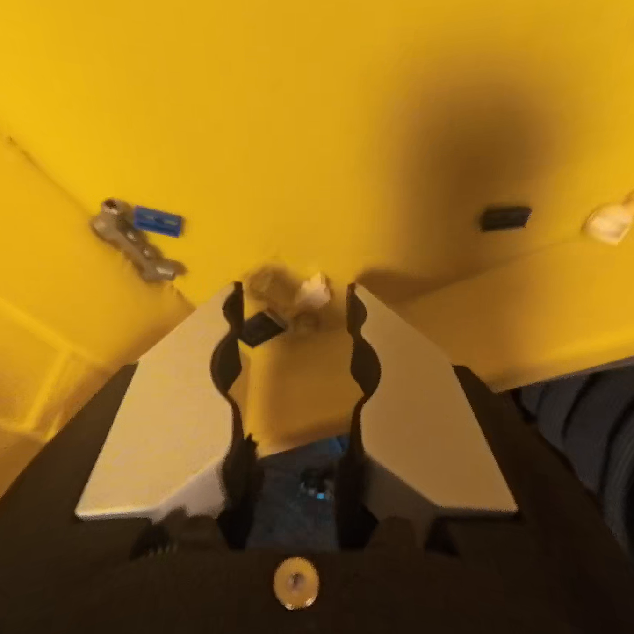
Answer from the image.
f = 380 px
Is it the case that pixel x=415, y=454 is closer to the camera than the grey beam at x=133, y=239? yes
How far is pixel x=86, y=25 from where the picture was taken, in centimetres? It's 9.6 centimetres away.
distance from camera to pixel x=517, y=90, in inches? Maybe 4.6 inches.
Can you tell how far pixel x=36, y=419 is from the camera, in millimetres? 96 millimetres, roughly.
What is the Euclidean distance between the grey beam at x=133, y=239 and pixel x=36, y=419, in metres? Somewhere around 0.068 metres.
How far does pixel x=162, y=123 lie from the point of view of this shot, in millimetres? About 114 millimetres from the camera.
